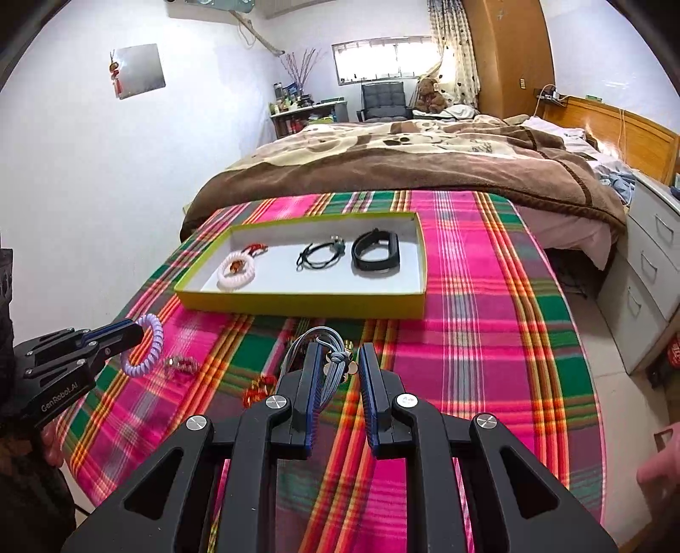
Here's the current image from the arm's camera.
Input: What does the black wristband at pixel (x=374, y=237) measure across?
Output: about 5.5 centimetres
Input: distance camera the plaid cloth at pixel (x=497, y=344)
Output: about 18.6 centimetres
Input: how far the plaid cloth at pixel (x=497, y=344) from the black wristband at pixel (x=374, y=237)
Output: about 19.1 centimetres
